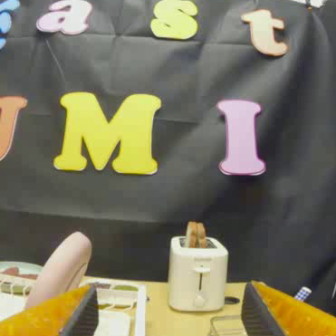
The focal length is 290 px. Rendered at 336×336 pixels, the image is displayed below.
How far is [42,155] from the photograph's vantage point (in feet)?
3.028

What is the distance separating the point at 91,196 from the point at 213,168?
42.1 centimetres

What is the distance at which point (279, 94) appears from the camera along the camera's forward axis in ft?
3.280

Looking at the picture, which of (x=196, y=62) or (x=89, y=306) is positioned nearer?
(x=89, y=306)

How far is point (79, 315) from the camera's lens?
109 mm

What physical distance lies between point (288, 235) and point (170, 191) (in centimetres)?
45.8

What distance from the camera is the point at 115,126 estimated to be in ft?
3.174

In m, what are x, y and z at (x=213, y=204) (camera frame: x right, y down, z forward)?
(0.149, 0.137, 0.952)

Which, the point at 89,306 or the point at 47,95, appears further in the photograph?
the point at 47,95

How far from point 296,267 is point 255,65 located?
2.916ft

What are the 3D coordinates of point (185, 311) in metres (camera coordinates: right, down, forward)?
(0.036, 0.358, 0.565)

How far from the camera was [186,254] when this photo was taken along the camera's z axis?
22.85 inches

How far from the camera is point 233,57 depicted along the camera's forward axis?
3.404 ft

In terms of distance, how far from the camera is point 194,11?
1054mm

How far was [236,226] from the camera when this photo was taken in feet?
3.110

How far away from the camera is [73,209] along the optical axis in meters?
0.911

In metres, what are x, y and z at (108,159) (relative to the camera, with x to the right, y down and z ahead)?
(-0.194, -0.035, 0.953)

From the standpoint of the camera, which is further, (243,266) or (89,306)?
(243,266)

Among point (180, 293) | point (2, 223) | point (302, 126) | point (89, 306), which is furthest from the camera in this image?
point (302, 126)

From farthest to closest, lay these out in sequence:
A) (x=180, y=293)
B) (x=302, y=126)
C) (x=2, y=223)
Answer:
(x=302, y=126)
(x=2, y=223)
(x=180, y=293)

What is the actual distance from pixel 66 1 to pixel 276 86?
94.9 cm

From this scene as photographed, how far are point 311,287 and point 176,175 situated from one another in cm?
70.0

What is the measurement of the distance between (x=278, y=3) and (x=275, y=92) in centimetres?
59.8
